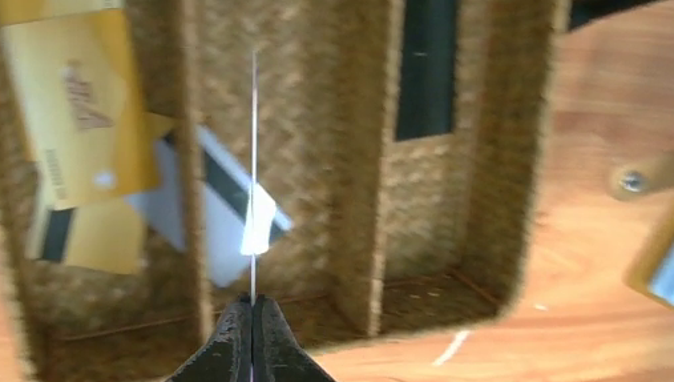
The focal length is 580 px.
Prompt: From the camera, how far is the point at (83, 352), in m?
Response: The point at (83, 352) sits about 0.270 m away.

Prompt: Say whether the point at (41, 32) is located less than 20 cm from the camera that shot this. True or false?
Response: false

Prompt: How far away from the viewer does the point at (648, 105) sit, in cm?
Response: It's roughly 39.9 cm from the lens.

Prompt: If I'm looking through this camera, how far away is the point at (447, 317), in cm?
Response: 31.8 cm, roughly.

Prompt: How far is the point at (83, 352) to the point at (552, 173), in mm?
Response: Approximately 300 mm.

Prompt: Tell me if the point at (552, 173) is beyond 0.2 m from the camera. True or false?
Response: true

